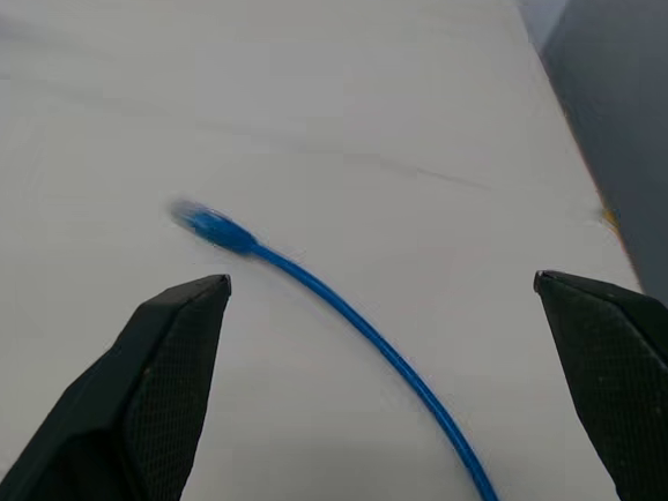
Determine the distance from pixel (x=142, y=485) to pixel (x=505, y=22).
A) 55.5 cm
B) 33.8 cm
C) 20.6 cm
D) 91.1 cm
A)
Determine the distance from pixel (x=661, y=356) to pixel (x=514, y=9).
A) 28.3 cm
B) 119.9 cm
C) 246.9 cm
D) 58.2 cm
D)
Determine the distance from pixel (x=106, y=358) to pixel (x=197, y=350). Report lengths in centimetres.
1.7 cm
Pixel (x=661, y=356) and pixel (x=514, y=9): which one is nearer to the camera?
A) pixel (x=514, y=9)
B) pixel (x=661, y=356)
B)
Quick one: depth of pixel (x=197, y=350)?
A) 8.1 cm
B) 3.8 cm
A)
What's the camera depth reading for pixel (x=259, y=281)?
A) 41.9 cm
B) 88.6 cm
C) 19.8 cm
C)
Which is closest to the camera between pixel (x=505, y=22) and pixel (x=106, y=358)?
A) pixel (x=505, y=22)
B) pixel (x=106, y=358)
B)
